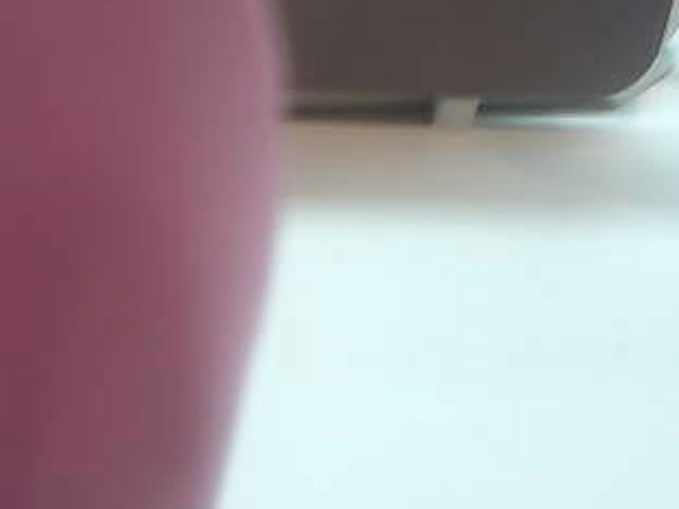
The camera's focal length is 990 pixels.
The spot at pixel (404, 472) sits 32.0 cm from the camera.
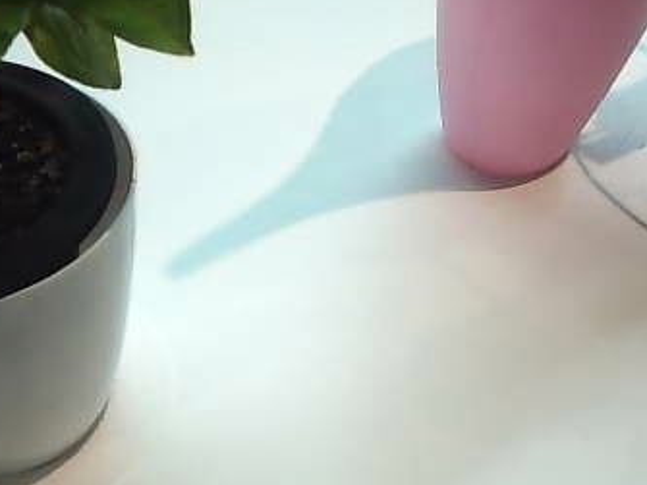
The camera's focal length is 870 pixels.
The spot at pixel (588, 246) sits 48.4 cm from the camera.
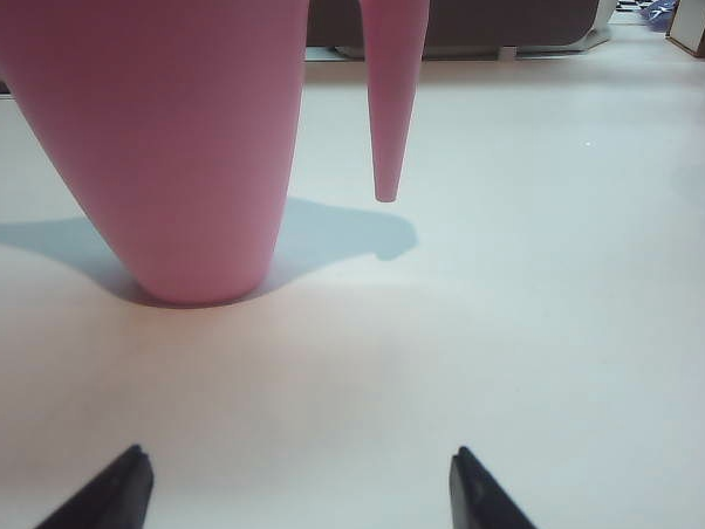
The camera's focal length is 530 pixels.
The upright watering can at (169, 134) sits 21.9 cm from the camera.
